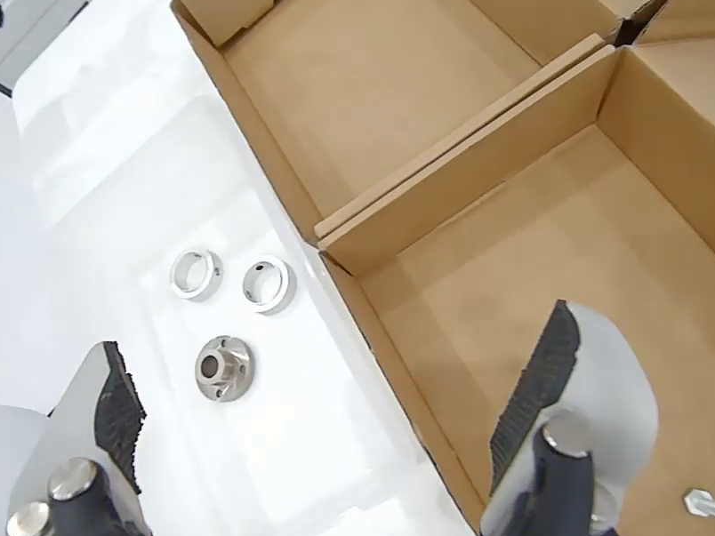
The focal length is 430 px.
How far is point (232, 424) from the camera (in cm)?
35.6
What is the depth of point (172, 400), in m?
0.384
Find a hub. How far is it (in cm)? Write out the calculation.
Location: (224, 368)
Endpoints: (224, 336), (224, 402)
Size in the image = 402 - 336 = 66 px
Physical size ≈ 5.5 cm
Distance from the camera = focal length * physical size / size in the image = 430 * 5.5 / 66 = 35.8 cm
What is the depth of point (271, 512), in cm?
32.9
